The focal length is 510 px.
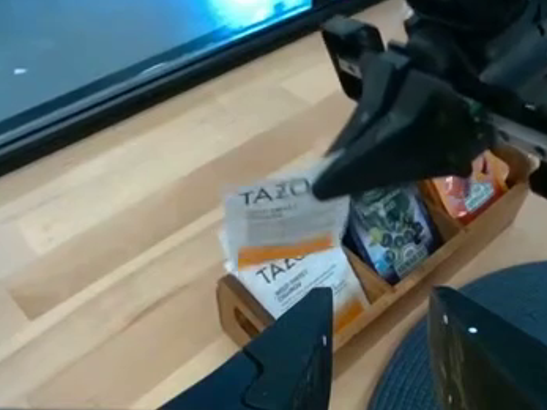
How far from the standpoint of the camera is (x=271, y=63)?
1.874ft

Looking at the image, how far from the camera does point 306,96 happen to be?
532 mm

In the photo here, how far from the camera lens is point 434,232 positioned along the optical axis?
13.97 inches

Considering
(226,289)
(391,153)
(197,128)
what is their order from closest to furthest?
(391,153), (226,289), (197,128)

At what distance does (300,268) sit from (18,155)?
28.4 centimetres

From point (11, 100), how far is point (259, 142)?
195.5 cm

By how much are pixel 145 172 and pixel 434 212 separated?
0.805 feet

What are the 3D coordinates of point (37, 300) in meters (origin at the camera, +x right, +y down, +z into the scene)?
(-0.162, 0.066, 0.364)

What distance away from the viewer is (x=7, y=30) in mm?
2462

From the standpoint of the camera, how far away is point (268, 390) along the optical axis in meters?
0.063

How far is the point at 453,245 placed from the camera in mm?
337

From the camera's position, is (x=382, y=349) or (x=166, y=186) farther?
(x=166, y=186)

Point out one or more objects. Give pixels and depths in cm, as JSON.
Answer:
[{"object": "white-and-orange sachet", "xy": [279, 207], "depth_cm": 26.4}]

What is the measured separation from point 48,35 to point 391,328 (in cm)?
252.0

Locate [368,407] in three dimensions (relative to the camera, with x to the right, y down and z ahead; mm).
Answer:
(59, 126, 310)

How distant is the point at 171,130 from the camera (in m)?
0.491

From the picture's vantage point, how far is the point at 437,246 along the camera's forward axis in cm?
35.4

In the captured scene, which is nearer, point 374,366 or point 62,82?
point 374,366
